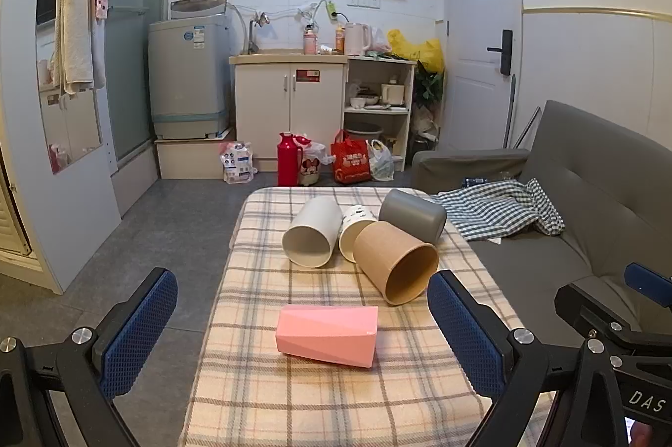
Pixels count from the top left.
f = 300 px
For a 40 millimeters opening, is the white cup @ (311, 238) narrow enough?
=> no
What's the camera's distance to the brown cup @ (382, 262)?
=> 338 millimeters
Length of the white cup @ (311, 238)?
=> 111 millimeters
